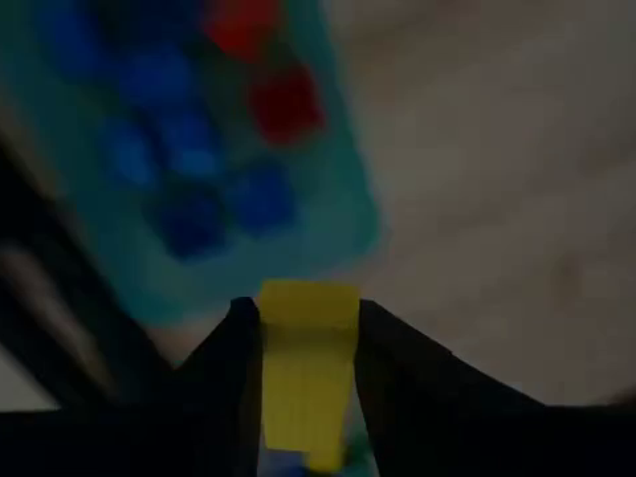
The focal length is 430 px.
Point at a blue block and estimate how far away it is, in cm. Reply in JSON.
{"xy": [257, 192], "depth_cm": 23.2}
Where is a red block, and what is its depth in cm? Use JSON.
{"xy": [286, 110], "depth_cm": 21.6}
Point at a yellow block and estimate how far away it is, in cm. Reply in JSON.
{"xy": [308, 310], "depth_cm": 9.2}
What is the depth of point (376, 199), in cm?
26.0
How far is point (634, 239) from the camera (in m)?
0.28
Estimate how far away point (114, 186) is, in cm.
24.3
